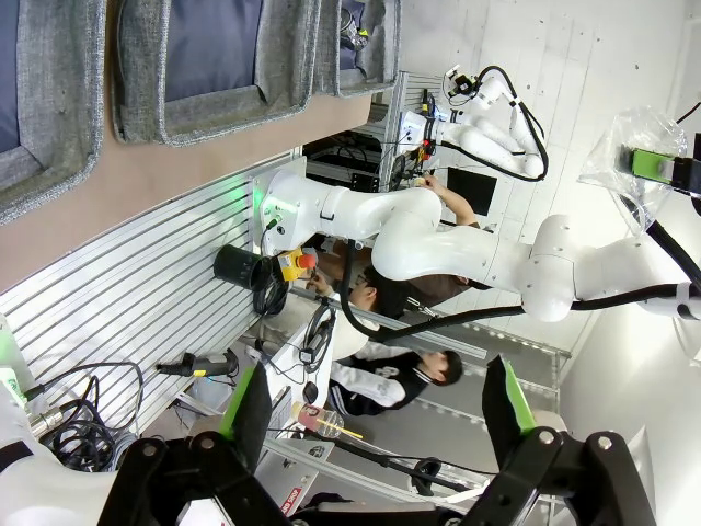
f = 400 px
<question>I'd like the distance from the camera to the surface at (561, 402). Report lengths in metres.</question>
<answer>It's about 3.803 m away.</answer>
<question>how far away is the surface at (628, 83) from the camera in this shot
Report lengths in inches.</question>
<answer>Approximately 98.8 in.</answer>
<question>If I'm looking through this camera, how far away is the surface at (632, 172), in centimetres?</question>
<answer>Approximately 27.5 cm.</answer>
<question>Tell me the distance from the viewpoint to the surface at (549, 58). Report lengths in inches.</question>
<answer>About 107.3 in from the camera.</answer>
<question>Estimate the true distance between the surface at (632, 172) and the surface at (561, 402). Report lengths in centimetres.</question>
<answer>~436.1 cm</answer>
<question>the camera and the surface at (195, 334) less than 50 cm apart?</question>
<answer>No</answer>
